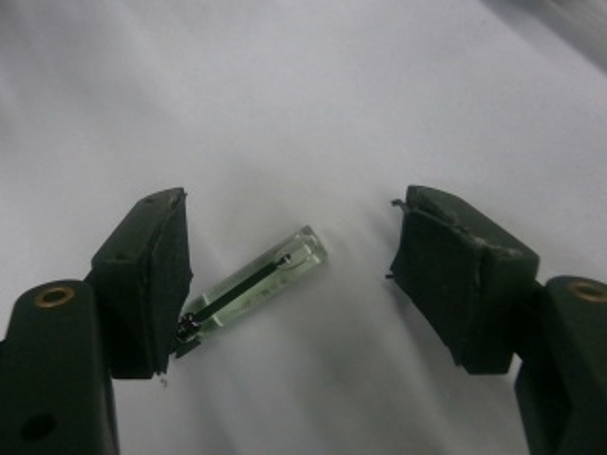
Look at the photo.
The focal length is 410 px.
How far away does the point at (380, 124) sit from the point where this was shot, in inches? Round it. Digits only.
5

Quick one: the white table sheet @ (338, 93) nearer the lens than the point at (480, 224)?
nope

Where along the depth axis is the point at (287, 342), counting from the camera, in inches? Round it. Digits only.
4

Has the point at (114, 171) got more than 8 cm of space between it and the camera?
yep

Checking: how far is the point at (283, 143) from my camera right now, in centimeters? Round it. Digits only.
12

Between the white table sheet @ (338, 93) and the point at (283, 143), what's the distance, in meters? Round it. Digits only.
0.02

